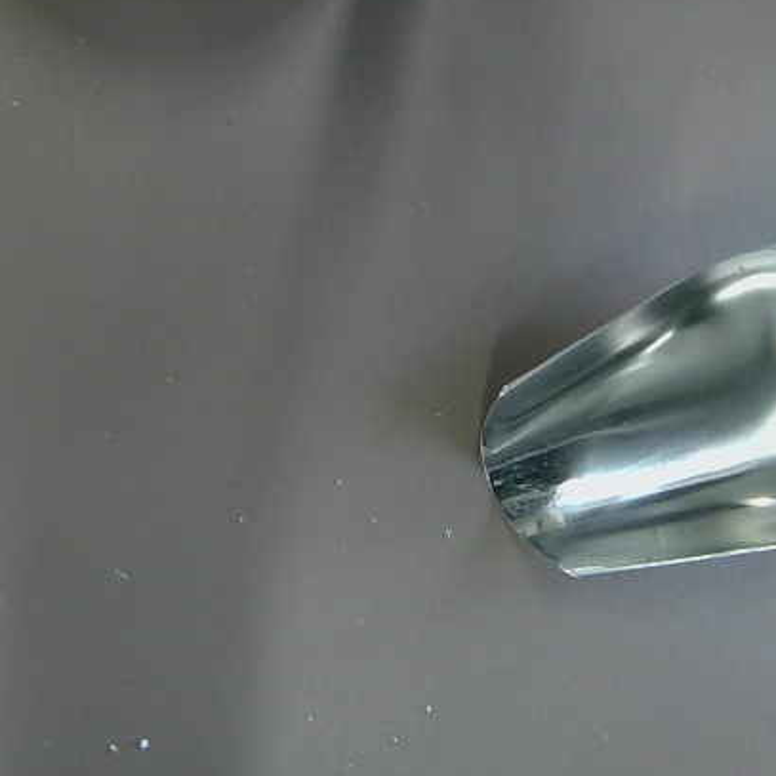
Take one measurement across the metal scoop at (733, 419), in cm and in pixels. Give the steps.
Actual size ~ 9.6 cm
Edge pixels: (711, 267), (753, 550)
Apparent size = sqrt((753 - 711)**2 + (550 - 267)**2) = 286 px
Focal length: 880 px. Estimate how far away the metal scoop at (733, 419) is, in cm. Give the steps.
Distance from the camera = focal length * actual size / apparent size = 880 * 9.6 / 286 = 29.5 cm
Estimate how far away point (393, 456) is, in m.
0.32
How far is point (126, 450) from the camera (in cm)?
32.0
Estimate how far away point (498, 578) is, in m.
0.32
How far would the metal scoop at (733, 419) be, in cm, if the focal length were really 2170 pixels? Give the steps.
Distance from the camera = focal length * actual size / apparent size = 2170 * 9.6 / 286 = 72.8 cm
